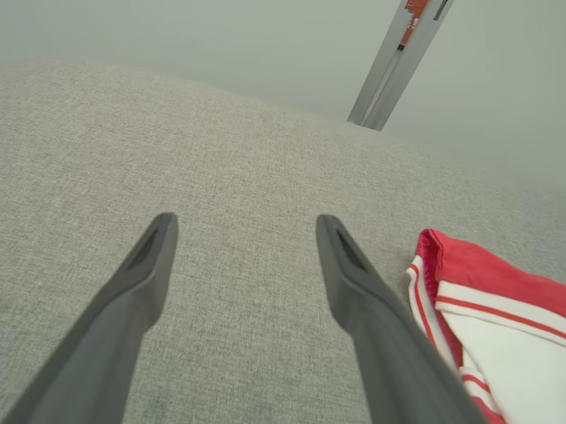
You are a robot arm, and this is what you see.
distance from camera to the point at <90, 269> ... 182 mm
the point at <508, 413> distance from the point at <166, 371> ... 176 mm
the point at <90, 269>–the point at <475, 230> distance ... 304 mm
